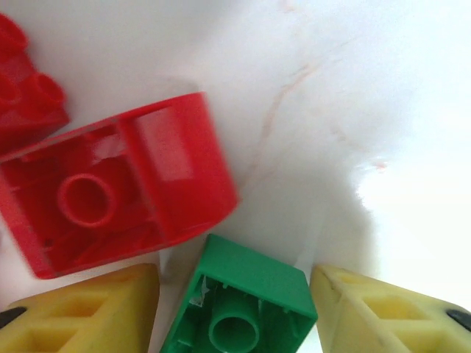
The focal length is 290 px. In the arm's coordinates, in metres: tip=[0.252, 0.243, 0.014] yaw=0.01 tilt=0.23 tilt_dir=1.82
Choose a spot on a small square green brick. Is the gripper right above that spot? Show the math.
Small square green brick: at (238, 309)
Spot straight below the gripper: (238, 279)
Gap right in the image ≈ 0.002 m
Gap up in the image ≈ 0.006 m (measured parallel to the ground, though from here the point appears below the landing spot)
Image right, in the arm's axes = (cos(yaw), sin(yaw)) = (cos(0.01), sin(0.01)) = (1.000, 0.010)
Image up, in the arm's axes = (-sin(yaw), cos(yaw)) = (-0.010, 1.000)
Move = gap right * image right + gap up * image up = 0.002 * (1.000, 0.010) + 0.006 * (-0.010, 1.000) = (0.002, 0.006) m
Target = tip + move = (0.252, 0.243) + (0.002, 0.006) = (0.254, 0.249) m
Distance to move = sqrt(0.002^2 + 0.006^2) = 0.006 m
Lined up (within 0.02 m)? 0.006 < 0.02, so yes
